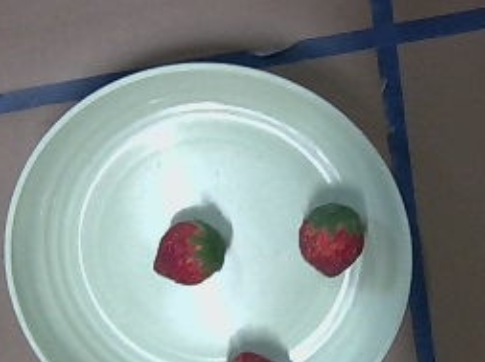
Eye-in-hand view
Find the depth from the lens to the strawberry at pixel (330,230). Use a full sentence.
The z-distance from the camera to the strawberry at pixel (330,230) is 0.421 m.
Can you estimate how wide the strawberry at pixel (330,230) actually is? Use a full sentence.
To grasp the strawberry at pixel (330,230), the gripper must open about 0.033 m.
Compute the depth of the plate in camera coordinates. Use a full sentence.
Along the camera's viewing axis, the plate is 0.431 m out.
